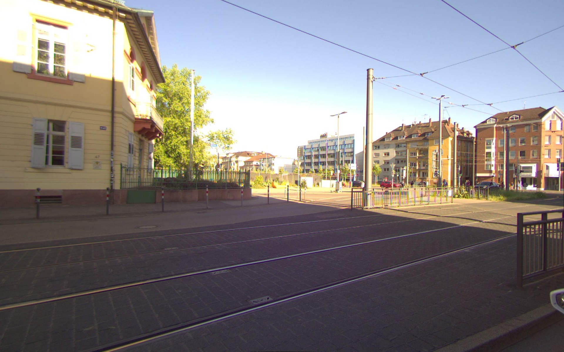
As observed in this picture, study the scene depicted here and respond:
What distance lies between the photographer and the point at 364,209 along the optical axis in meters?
12.2

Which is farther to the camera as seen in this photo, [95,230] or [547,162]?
[547,162]

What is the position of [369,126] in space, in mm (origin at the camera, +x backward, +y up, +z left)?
(-13828, 2366, -4074)

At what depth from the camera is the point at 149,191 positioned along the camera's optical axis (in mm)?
14799

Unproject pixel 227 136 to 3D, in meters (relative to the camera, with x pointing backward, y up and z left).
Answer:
(-62.38, 8.56, 12.18)

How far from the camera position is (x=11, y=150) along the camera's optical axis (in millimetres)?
11888

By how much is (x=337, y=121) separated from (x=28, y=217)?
29186 mm

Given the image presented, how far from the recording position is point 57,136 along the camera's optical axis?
1586cm

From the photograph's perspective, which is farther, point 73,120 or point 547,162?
point 547,162

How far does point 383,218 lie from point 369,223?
1394 millimetres

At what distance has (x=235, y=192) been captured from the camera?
17910 mm

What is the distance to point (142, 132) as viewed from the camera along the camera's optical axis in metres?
19.2

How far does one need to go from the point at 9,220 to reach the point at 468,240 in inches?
508

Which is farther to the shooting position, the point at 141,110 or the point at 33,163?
the point at 141,110

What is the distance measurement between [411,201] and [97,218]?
14.5 m

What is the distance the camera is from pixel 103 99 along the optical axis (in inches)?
533

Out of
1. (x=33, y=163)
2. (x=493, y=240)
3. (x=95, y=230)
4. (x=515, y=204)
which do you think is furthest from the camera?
(x=515, y=204)

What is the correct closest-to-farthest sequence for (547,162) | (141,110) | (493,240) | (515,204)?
(493,240) → (515,204) → (141,110) → (547,162)

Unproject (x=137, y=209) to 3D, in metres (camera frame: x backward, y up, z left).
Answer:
(-11.82, -1.23, 5.99)

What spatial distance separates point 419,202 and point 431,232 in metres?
9.42

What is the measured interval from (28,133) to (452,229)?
640 inches

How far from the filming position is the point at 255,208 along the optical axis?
1322 centimetres

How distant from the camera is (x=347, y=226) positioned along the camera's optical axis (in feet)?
27.2
